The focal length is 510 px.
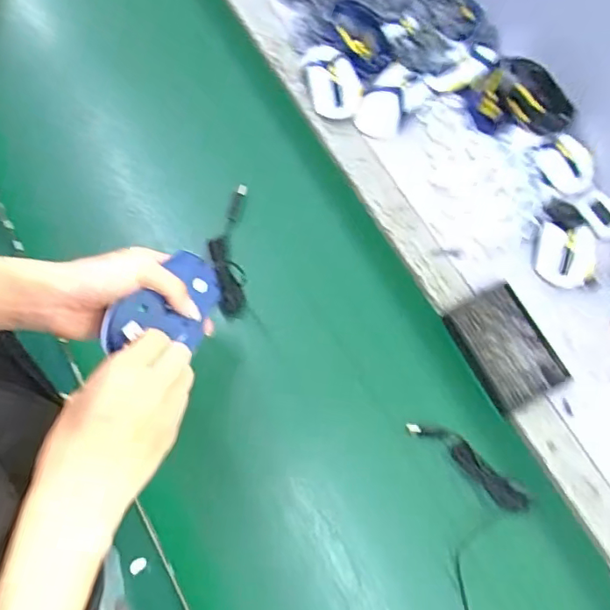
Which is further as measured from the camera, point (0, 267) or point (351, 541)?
point (351, 541)

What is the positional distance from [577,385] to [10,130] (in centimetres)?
106.4

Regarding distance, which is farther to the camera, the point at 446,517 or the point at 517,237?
the point at 517,237

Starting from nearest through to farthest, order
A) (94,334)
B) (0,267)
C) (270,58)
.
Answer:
(0,267)
(94,334)
(270,58)

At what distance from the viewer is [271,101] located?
2.362 ft

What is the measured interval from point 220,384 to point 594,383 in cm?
44.4

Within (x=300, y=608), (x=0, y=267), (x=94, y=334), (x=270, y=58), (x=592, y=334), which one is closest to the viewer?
(x=0, y=267)

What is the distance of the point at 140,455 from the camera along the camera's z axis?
13.03 inches

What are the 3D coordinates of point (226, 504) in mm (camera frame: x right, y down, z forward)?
(-87, 221, 562)

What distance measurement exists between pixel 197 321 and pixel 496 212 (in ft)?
1.37

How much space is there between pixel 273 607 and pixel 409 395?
10.41 inches

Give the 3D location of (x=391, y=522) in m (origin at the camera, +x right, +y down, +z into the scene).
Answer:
(0.094, 0.237, 0.552)

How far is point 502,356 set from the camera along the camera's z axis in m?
0.59

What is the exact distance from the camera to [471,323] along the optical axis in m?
0.60

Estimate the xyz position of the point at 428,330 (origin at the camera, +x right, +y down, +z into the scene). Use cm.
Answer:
(14.5, 3.1, 59.9)

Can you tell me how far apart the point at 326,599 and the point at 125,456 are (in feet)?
1.06

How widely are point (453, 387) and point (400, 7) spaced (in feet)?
1.72

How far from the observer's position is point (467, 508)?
0.55 m

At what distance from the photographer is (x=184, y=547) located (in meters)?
0.54

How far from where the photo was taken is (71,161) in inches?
38.76

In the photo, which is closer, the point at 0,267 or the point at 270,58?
the point at 0,267

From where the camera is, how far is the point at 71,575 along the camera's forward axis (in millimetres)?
309

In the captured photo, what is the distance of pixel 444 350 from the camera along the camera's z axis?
0.59 m
